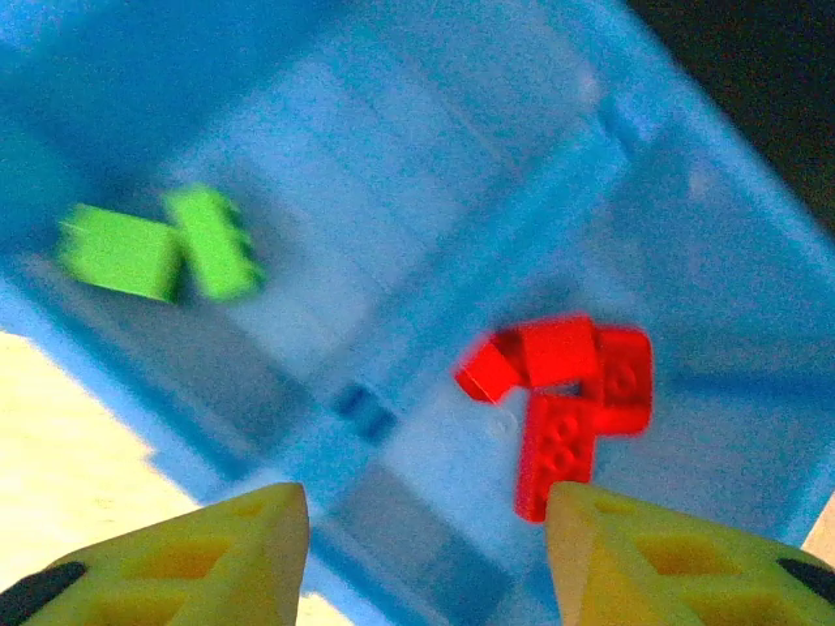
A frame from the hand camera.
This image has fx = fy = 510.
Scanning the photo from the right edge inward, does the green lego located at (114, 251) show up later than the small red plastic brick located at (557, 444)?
yes

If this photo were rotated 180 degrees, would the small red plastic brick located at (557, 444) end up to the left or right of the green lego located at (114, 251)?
left

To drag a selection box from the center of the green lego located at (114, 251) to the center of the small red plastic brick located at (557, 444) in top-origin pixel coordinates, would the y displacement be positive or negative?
positive

